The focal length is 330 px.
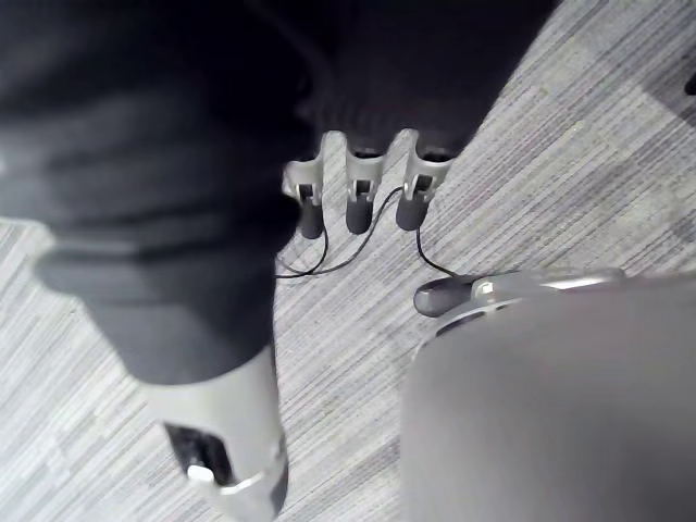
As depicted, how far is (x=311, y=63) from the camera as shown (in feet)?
0.182

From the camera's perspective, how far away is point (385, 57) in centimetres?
6.4

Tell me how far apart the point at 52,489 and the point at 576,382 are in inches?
50.51

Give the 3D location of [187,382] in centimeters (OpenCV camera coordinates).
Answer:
(-3.0, 2.2, 6.5)

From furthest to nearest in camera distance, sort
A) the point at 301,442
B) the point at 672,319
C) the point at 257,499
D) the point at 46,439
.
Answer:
1. the point at 46,439
2. the point at 301,442
3. the point at 672,319
4. the point at 257,499

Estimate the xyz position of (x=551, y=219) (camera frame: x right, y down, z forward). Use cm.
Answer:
(30.8, -7.8, 47.8)

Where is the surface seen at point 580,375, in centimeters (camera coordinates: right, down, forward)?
(9.7, 4.1, 13.2)

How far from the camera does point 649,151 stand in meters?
0.441

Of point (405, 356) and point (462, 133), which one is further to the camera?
point (405, 356)

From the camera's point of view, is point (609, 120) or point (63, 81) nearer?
point (63, 81)

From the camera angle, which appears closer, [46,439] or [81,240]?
[81,240]

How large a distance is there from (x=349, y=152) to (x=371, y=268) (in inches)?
18.30

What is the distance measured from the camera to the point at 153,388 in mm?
68

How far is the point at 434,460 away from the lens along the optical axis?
15.7cm

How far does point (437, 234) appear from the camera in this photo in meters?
0.546

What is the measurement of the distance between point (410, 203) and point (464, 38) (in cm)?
9.5

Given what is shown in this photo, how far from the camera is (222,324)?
0.205 feet

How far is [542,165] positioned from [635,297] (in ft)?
1.336

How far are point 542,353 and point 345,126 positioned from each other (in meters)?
0.138

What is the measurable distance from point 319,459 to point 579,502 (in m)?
0.559

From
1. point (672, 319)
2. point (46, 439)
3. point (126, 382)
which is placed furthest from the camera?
point (46, 439)

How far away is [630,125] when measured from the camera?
0.450 m

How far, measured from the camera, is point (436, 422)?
171mm
